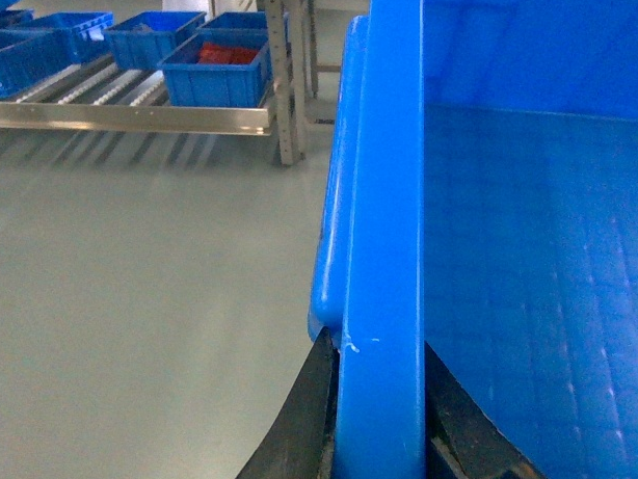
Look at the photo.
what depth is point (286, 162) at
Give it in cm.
about 178cm

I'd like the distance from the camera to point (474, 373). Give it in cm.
about 22cm

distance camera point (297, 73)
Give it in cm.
about 159cm

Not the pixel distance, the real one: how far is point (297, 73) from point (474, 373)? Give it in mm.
about 1540mm

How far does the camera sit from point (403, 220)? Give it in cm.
about 8cm

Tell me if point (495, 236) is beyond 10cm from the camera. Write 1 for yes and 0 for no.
1

